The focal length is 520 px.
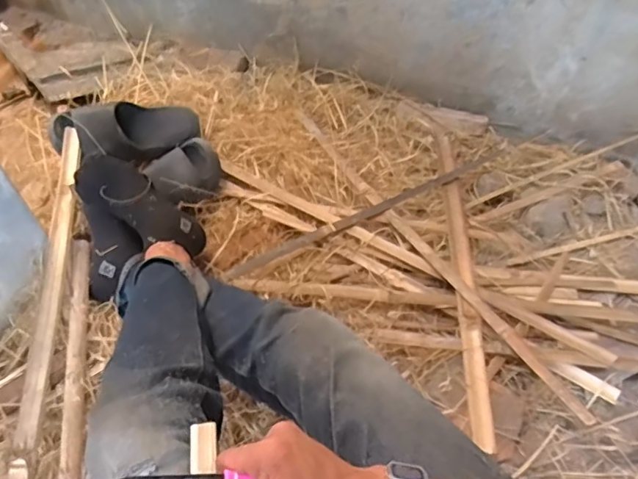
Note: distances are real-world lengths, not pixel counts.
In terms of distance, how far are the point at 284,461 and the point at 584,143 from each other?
1.056m

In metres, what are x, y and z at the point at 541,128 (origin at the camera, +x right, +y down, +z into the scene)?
(0.509, -0.253, 1.186)

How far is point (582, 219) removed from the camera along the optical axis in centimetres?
106.6

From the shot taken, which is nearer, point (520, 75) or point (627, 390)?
point (627, 390)

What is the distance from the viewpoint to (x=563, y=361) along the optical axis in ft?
2.783

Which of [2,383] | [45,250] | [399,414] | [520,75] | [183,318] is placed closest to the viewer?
[399,414]

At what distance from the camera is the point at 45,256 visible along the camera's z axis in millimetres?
896

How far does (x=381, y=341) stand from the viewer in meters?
0.844

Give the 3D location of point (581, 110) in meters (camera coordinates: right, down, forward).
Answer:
(0.573, -0.281, 1.130)

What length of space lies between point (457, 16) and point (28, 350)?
101.9cm

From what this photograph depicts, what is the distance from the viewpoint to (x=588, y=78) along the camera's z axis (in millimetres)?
1095

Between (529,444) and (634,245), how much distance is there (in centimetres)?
49.4

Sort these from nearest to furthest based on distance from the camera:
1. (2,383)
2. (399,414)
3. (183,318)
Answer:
(399,414)
(183,318)
(2,383)

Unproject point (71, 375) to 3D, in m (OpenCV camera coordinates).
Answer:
(-0.381, 0.208, 0.798)

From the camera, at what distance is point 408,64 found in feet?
3.919

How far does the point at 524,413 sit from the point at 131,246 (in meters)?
0.704

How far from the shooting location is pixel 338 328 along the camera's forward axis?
62.5 cm

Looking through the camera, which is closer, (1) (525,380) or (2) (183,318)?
(2) (183,318)

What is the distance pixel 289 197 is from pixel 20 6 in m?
1.130

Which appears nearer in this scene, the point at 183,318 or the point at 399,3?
the point at 183,318

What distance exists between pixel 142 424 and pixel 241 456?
5.03 inches

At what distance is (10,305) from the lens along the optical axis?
0.866 meters

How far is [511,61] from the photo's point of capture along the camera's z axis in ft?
3.641
